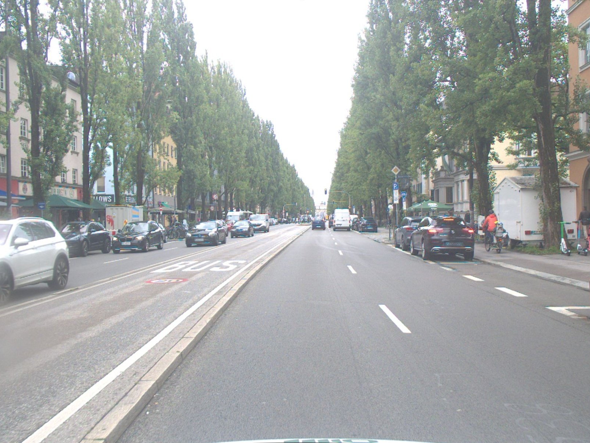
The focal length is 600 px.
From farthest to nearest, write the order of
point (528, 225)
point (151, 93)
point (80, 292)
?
point (151, 93) > point (528, 225) > point (80, 292)

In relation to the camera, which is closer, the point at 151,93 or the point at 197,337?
the point at 197,337

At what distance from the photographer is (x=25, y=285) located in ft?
39.9

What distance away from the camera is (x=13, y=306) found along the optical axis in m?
11.3

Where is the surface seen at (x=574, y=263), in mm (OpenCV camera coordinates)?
(8623, 1233, 18323)

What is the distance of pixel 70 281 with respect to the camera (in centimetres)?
1435

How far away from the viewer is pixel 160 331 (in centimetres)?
764

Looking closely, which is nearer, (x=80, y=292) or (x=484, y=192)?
(x=80, y=292)

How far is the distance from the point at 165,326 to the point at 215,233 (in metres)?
27.5

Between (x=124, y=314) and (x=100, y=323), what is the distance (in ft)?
2.05

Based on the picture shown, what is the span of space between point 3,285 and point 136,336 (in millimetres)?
5382

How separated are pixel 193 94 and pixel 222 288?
6513 cm

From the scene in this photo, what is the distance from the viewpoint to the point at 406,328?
8497mm

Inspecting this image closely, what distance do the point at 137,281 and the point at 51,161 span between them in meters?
25.3

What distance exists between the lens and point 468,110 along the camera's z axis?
26669 mm

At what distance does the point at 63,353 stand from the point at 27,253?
674 centimetres

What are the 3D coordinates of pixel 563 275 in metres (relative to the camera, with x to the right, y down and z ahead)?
(6.90, 1.32, 15.26)

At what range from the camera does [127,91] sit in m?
51.5

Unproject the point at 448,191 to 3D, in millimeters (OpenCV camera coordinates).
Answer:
(19162, -3516, 74246)

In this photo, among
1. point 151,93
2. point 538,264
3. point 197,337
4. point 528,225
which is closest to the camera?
point 197,337

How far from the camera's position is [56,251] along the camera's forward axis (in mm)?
13636

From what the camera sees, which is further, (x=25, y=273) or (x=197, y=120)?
(x=197, y=120)

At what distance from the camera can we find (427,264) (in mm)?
20040
